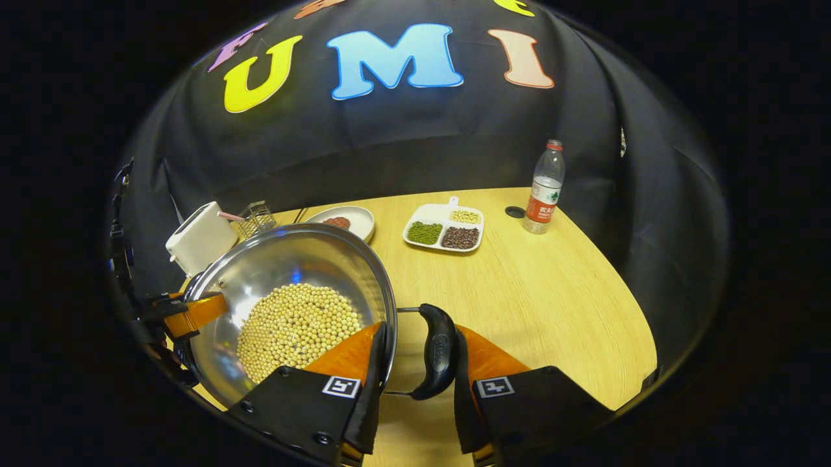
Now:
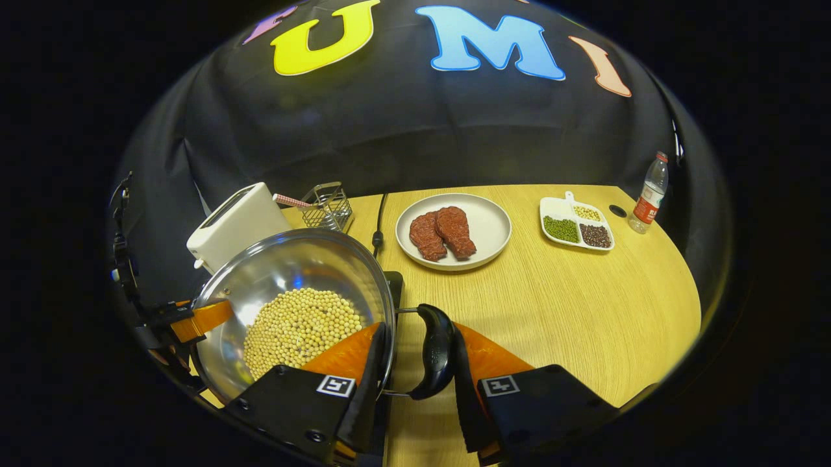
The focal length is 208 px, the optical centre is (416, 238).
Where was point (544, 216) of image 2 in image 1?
[414, 222]
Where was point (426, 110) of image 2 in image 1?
[329, 137]
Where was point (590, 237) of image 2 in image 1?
[453, 239]
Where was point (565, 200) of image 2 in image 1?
[447, 205]
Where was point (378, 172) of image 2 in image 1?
[299, 190]
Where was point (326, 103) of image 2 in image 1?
[260, 135]
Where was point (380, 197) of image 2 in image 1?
[299, 211]
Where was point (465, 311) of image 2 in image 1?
hidden
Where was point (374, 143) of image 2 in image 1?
[294, 167]
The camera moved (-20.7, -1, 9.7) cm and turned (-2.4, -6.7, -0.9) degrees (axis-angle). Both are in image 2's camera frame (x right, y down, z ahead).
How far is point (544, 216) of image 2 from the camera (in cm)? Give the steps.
Same point in image 1: (414, 222)
Lens distortion: too large to triangulate
Depth by eye ~ 36.0 cm
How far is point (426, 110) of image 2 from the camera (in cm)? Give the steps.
Same point in image 1: (329, 137)
Lens distortion: too large to triangulate
Depth by eye ~ 39.9 cm
